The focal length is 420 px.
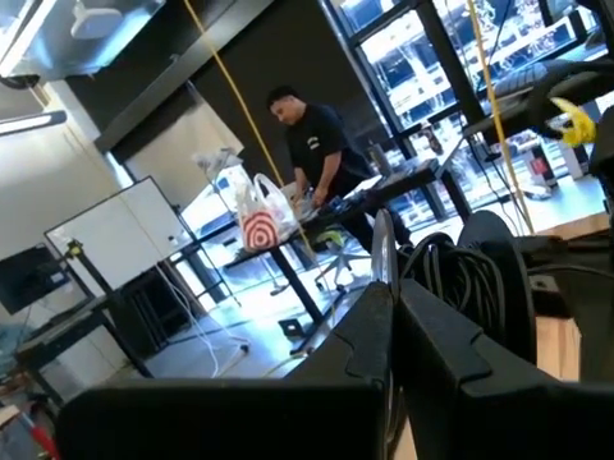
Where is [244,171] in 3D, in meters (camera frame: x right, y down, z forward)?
(-0.554, -0.529, 3.838)

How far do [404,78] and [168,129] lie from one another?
2.224m

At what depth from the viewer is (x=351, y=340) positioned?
7.1 centimetres

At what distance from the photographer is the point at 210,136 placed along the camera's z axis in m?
3.855

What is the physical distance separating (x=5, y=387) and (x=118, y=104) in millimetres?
2618

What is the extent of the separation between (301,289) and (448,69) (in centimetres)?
234.5

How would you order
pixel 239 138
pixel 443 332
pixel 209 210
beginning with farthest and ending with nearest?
pixel 209 210
pixel 239 138
pixel 443 332

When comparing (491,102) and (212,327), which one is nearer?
(491,102)

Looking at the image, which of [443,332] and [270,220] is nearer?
[443,332]

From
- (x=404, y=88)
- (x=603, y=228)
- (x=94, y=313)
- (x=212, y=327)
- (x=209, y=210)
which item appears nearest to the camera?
(x=603, y=228)

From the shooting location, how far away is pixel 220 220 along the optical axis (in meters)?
4.097

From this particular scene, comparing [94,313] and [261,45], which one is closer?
[94,313]

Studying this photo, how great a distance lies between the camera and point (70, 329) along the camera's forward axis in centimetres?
288.1

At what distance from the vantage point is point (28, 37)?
3320 mm

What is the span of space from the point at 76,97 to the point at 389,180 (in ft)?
11.925

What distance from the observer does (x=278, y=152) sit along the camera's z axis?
144.26 inches

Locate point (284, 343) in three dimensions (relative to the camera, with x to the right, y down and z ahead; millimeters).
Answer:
(-166, 871, 3207)

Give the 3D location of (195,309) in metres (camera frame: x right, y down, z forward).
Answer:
(-1.168, 0.843, 4.479)

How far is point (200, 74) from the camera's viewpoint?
3691 millimetres

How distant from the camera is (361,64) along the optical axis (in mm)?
3266

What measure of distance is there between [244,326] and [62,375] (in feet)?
4.948

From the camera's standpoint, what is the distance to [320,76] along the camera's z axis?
10.821ft

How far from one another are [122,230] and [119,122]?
1.067m
